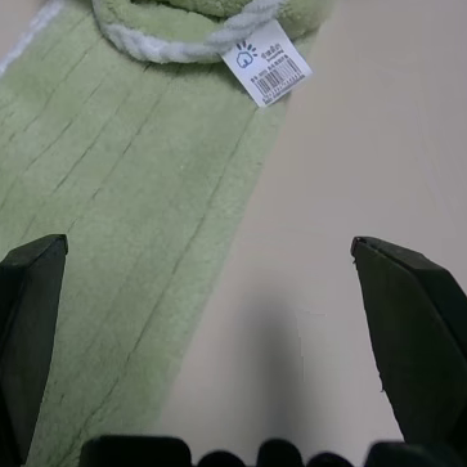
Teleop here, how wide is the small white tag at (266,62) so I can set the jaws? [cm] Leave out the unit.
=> 1.9
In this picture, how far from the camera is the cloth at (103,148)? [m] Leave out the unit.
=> 0.164
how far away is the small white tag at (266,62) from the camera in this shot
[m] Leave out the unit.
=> 0.162
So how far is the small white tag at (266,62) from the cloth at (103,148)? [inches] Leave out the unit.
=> 2.3
